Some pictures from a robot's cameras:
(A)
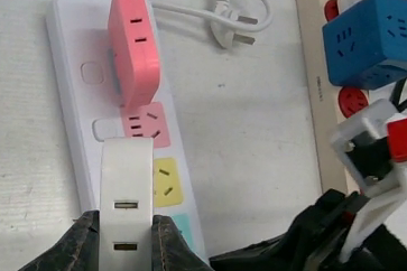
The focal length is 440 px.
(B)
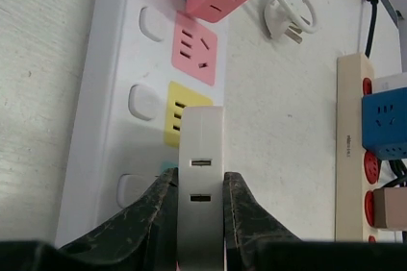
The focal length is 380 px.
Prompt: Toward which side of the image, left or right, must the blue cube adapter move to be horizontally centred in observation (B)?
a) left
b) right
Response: a) left

